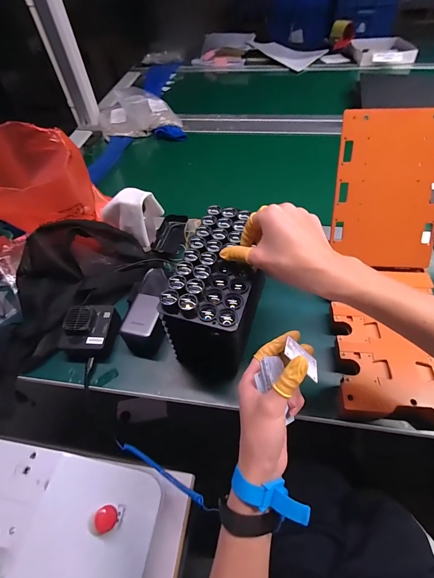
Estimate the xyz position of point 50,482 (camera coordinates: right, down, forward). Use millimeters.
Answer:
(-218, 254, 390)

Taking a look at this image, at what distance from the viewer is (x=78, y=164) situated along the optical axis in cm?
48.0

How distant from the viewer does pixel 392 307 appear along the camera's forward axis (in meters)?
0.28

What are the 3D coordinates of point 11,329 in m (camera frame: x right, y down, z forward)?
(-0.318, 0.062, 0.460)

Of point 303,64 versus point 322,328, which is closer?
point 322,328

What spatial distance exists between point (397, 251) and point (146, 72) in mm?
1182

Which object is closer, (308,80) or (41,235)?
(41,235)

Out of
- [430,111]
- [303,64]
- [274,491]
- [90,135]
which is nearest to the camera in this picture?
[274,491]

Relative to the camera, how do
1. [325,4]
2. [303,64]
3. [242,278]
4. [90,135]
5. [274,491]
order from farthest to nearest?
[325,4], [303,64], [90,135], [242,278], [274,491]

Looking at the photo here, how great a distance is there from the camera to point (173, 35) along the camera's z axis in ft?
5.72

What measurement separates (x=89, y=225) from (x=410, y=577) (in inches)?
28.26

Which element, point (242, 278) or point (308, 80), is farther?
point (308, 80)

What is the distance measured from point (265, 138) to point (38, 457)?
3.318ft

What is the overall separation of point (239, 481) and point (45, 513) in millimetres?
266

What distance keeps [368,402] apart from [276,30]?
7.911 ft

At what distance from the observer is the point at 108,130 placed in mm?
887

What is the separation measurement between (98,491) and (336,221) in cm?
53.6

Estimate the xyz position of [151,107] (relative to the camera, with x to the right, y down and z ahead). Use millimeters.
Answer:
(-196, -539, 885)

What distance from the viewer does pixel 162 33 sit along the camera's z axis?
171.8 cm

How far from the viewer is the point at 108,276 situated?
0.55 meters

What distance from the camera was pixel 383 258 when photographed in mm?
484

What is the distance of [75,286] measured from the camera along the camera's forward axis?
51.4 cm

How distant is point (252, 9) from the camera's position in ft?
6.00
